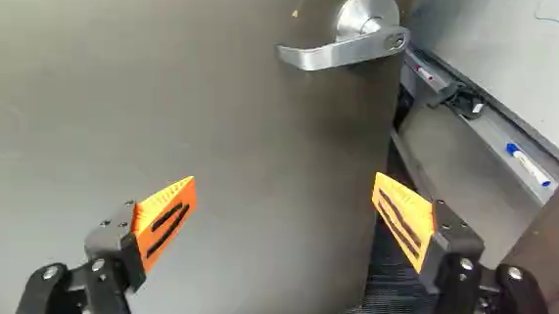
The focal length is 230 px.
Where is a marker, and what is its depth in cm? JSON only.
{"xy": [512, 149], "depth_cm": 50.8}
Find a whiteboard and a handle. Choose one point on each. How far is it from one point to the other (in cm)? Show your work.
Whiteboard: at (499, 12), depth: about 56.6 cm
Handle: at (371, 34), depth: about 23.5 cm
Offset in the image plane: about 49.2 cm
Depth offset = 56.6 - 23.5 = 33.1 cm
Distance = sqrt(offset in the image plane^2 + depth offset^2) = sqrt(49.2^2 + 33.1^2) = 59.3 cm
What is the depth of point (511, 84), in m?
0.546
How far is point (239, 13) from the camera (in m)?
0.245
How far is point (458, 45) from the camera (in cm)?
73.0
